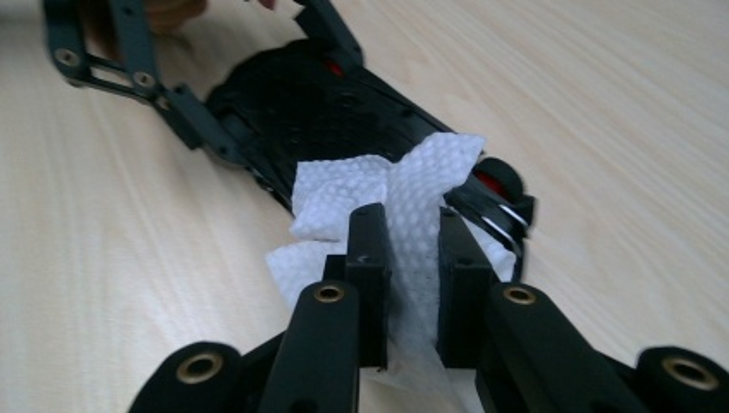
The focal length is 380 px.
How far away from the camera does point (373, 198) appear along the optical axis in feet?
0.32

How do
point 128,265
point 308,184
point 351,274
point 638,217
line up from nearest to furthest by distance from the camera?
point 351,274
point 308,184
point 128,265
point 638,217

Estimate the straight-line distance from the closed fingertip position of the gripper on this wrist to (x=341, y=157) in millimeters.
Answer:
50

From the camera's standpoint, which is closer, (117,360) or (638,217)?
(117,360)

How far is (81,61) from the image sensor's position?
0.448 ft

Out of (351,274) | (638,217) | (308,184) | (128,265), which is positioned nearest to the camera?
(351,274)

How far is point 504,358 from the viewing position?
0.06 m

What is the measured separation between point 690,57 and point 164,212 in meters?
0.32

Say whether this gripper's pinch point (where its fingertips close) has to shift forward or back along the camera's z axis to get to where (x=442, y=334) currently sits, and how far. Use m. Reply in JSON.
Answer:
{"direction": "back", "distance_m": 0.038}

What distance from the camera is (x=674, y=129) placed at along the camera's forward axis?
20.2 centimetres

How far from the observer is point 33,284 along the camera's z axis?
0.470ft

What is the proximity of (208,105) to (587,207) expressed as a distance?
178mm

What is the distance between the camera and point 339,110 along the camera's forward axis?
0.16 meters

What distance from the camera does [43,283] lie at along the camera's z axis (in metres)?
0.14

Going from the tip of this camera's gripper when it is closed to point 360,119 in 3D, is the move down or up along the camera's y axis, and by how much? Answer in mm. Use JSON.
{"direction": "up", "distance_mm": 43}

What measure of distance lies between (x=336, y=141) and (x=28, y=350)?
0.438 feet

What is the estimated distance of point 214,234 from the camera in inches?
6.21

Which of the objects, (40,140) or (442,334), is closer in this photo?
(442,334)

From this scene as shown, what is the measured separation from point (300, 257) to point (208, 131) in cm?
8.4

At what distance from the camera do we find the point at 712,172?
0.18 meters

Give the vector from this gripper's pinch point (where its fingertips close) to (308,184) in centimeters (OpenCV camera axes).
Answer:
(-2.6, -1.3, 0.1)

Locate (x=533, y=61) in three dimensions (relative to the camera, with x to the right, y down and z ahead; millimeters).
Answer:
(106, -90, 232)

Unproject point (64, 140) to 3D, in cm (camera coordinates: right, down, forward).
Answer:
(-14.8, -3.3, 18.4)

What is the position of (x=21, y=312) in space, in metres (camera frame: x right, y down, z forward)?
(-0.127, 0.039, 0.137)

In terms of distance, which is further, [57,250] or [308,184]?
[57,250]

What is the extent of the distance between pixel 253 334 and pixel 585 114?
203 millimetres

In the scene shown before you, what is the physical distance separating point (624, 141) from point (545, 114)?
0.138ft
